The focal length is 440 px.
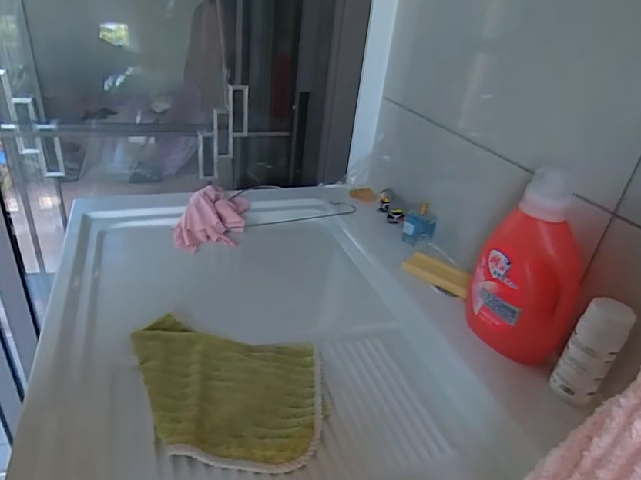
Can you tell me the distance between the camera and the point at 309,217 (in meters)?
0.91

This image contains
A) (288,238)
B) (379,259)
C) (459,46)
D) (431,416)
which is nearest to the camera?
(431,416)

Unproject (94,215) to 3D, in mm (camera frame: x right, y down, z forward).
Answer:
(-421, -45, 819)

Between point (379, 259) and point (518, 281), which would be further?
point (379, 259)

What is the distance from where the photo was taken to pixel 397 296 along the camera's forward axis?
2.363 ft

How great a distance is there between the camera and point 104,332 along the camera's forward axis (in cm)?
102.0

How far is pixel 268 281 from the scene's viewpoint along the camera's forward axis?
0.97 m

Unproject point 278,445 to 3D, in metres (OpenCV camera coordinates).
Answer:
(-0.044, 0.217, 0.464)

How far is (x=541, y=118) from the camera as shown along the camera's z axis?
1600mm

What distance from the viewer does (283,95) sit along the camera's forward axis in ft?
3.92

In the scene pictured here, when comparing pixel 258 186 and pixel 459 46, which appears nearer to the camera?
pixel 258 186

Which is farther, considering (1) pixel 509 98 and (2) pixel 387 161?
(1) pixel 509 98

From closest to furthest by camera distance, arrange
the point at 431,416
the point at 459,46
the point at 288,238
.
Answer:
the point at 431,416
the point at 288,238
the point at 459,46

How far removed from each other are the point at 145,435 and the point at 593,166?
1779 millimetres

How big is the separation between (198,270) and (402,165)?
508 millimetres

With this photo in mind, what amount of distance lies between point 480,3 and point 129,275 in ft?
3.48

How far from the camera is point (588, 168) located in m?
1.69

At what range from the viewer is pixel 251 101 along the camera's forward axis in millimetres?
1310

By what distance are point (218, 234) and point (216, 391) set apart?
1.185 ft

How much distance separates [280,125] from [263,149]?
0.21 metres

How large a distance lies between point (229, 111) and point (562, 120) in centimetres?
128.7

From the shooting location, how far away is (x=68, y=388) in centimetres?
103.0

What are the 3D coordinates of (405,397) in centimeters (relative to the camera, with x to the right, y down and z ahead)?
(11.0, 20.4, 56.8)
